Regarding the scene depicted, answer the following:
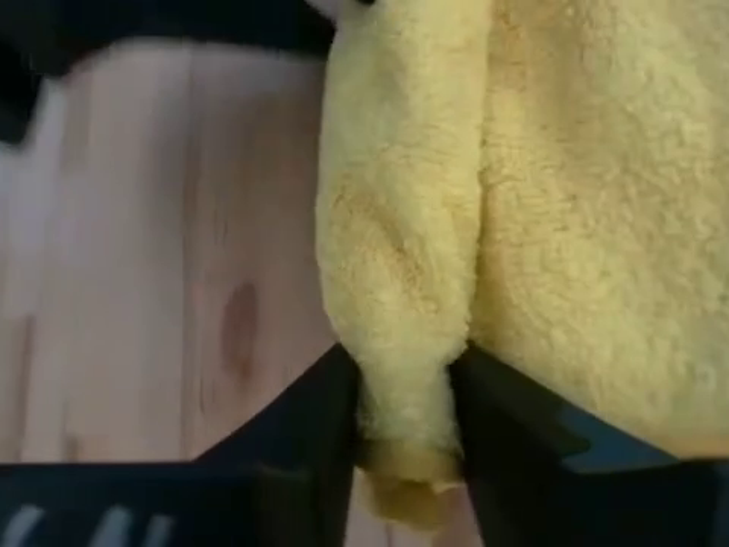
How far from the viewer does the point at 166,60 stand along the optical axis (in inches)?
7.73

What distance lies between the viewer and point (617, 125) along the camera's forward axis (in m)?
0.094

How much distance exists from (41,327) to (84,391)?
0.180 feet

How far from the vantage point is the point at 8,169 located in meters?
0.285

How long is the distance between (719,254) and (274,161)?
0.115 m

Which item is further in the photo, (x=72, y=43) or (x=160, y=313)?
(x=160, y=313)

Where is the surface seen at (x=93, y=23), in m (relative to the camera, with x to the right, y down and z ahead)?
(-0.068, -0.063, 0.122)

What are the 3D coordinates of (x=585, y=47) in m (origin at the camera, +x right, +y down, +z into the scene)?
(0.044, -0.045, 0.099)

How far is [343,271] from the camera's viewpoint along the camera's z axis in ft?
0.317

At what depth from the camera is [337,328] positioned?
0.315 ft

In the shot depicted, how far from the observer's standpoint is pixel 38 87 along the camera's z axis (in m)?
0.143

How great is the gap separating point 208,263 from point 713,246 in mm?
137

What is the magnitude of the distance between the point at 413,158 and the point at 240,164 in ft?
0.270

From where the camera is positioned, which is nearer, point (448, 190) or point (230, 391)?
point (448, 190)

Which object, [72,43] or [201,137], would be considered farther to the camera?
[201,137]

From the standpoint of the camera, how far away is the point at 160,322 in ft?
0.578

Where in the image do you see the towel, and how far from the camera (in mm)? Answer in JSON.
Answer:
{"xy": [656, 213], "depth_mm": 89}

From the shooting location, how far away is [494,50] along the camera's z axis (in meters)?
0.110
